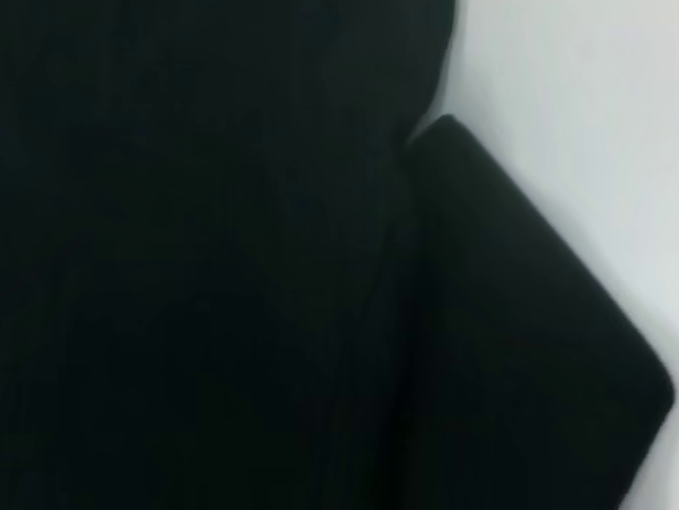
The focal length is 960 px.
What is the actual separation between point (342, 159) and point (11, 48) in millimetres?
174

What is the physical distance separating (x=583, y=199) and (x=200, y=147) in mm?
134

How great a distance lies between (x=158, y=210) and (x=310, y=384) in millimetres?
91

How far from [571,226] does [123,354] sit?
0.148 metres

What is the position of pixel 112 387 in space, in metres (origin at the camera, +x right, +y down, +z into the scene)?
(-0.074, 0.043, 0.312)

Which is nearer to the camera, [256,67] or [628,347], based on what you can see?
[628,347]

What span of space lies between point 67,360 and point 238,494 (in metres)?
0.085

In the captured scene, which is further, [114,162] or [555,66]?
[114,162]

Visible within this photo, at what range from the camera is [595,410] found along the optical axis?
243 mm

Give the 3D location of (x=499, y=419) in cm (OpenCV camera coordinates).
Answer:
(4.2, 4.3, 25.4)

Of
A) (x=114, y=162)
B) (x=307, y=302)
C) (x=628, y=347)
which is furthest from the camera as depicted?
(x=114, y=162)

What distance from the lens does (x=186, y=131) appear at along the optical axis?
33.9 cm

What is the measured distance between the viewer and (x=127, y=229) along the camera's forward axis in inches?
13.19

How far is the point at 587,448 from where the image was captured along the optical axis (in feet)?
0.791

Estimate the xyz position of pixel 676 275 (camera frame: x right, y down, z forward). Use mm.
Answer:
(84, 5, 247)

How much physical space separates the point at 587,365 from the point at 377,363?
0.189ft

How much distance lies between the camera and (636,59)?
0.900 ft

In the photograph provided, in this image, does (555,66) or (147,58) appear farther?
(147,58)

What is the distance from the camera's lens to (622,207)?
26.0 centimetres

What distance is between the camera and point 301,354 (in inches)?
11.21

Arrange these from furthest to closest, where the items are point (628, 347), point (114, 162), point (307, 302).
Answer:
point (114, 162) → point (307, 302) → point (628, 347)

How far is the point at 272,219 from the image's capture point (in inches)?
12.14

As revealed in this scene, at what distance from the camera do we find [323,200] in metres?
0.302
